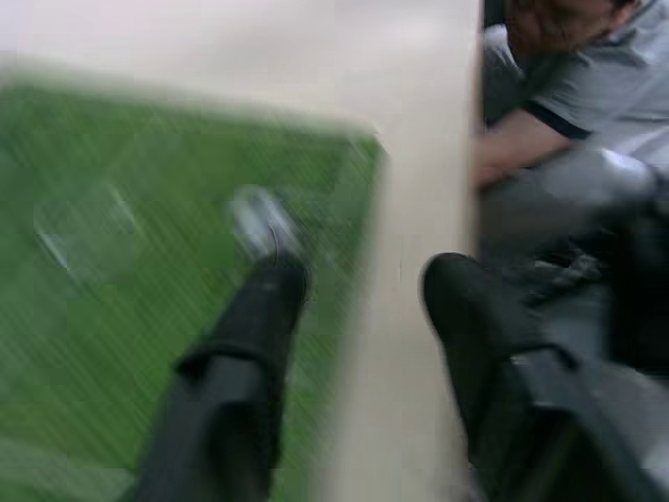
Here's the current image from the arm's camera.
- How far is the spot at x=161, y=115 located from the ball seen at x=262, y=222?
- Looks like 0.102 m.
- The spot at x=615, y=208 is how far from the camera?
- It's roughly 0.447 m from the lens.
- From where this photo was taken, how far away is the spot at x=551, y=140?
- It's 0.651 m away.
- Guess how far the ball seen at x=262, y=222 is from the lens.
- Its depth is about 0.185 m.
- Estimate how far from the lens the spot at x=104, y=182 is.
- Estimated at 0.198 m.
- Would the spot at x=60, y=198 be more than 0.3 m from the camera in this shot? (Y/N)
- N
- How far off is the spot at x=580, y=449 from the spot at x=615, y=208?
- ~0.475 m
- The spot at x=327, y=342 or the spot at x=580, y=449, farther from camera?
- The spot at x=327, y=342.
